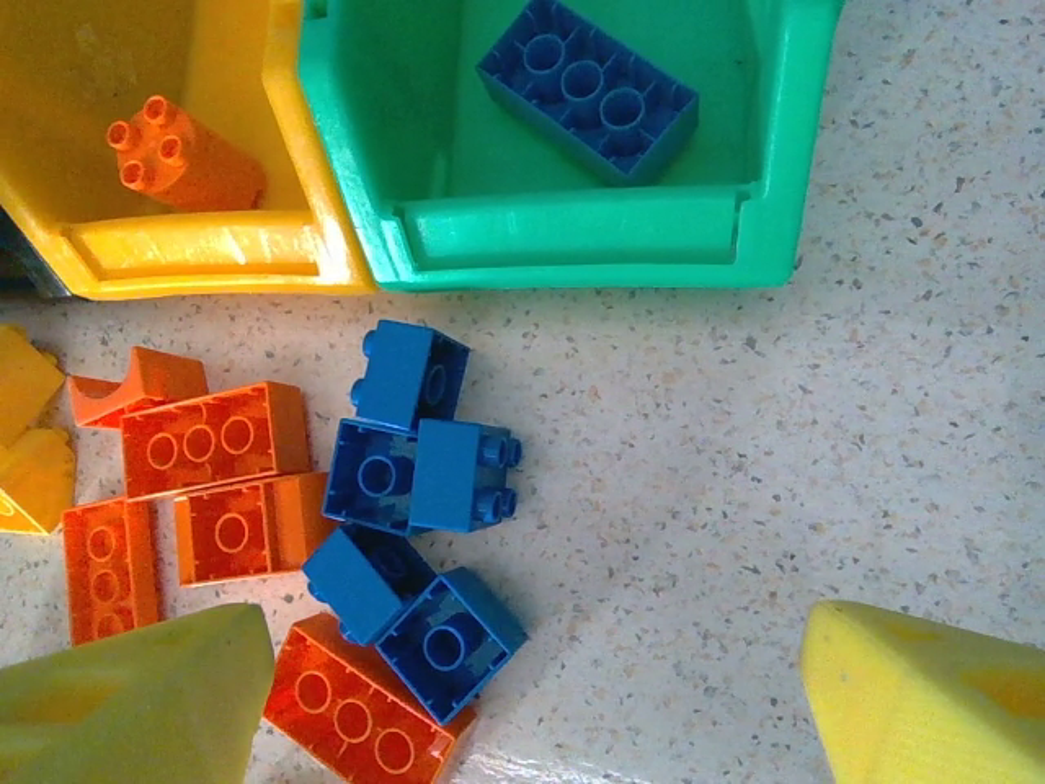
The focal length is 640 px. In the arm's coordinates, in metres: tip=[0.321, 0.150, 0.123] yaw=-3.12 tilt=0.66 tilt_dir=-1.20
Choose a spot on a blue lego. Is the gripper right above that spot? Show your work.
Blue lego: at (600, 102)
Where the gripper would land: (624, 561)
Offset right in the image ≈ 0.001 m
Offset up in the image ≈ 0.138 m
Image right, in the arm's axes = (cos(yaw), sin(yaw)) = (cos(-3.12), sin(-3.12)) = (-1.000, -0.022)
Image up, in the arm's axes = (-sin(yaw), cos(yaw)) = (0.022, -1.000)
Move = offset right * image right + offset up * image up = 0.001 * (-1.000, -0.022) + 0.138 * (0.022, -1.000) = (0.002, -0.138) m
New position = tip + move = (0.321, 0.150) + (0.002, -0.138) = (0.323, 0.012) m
Length of the move = sqrt(0.002^2 + (-0.138)^2) = 0.138 m
Lined up (within 0.02 m)? 0.138 >= 0.02, so no
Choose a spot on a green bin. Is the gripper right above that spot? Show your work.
Green bin: at (462, 200)
Where the gripper would land: (624, 561)
Offset right in the image ≈ -0.035 m
Offset up in the image ≈ 0.101 m
Image right, in the arm's axes = (cos(yaw), sin(yaw)) = (cos(-3.12), sin(-3.12)) = (-1.000, -0.022)
Image up, in the arm's axes = (-sin(yaw), cos(yaw)) = (0.022, -1.000)
Move = offset right * image right + offset up * image up = -0.035 * (-1.000, -0.022) + 0.101 * (0.022, -1.000) = (0.037, -0.100) m
New position = tip + move = (0.321, 0.150) + (0.037, -0.100) = (0.358, 0.050) m
Length of the move = sqrt(0.037^2 + (-0.100)^2) = 0.107 m
Lined up (within 0.02 m)? 0.107 >= 0.02, so no
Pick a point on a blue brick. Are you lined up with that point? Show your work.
Blue brick: at (412, 383)
Where the gripper would land: (624, 561)
Offset right in the image ≈ -0.057 m
Offset up in the image ≈ 0.054 m
Image right, in the arm's axes = (cos(yaw), sin(yaw)) = (cos(-3.12), sin(-3.12)) = (-1.000, -0.022)
Image up, in the arm's axes = (-sin(yaw), cos(yaw)) = (0.022, -1.000)
Move = offset right * image right + offset up * image up = -0.057 * (-1.000, -0.022) + 0.054 * (0.022, -1.000) = (0.058, -0.053) m
New position = tip + move = (0.321, 0.150) + (0.058, -0.053) = (0.379, 0.097) m
Length of the move = sqrt(0.058^2 + (-0.053)^2) = 0.079 m
Lined up (within 0.02 m)? 0.079 >= 0.02, so no
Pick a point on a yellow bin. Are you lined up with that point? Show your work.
Yellow bin: at (82, 61)
Where the gripper would land: (624, 561)
Offset right in the image ≈ -0.171 m
Offset up in the image ≈ 0.168 m
Image right, in the arm's axes = (cos(yaw), sin(yaw)) = (cos(-3.12), sin(-3.12)) = (-1.000, -0.022)
Image up, in the arm's axes = (-sin(yaw), cos(yaw)) = (0.022, -1.000)
Move = offset right * image right + offset up * image up = -0.171 * (-1.000, -0.022) + 0.168 * (0.022, -1.000) = (0.175, -0.164) m
New position = tip + move = (0.321, 0.150) + (0.175, -0.164) = (0.496, -0.014) m
Length of the move = sqrt(0.175^2 + (-0.164)^2) = 0.240 m
Lined up (within 0.02 m)? 0.240 >= 0.02, so no
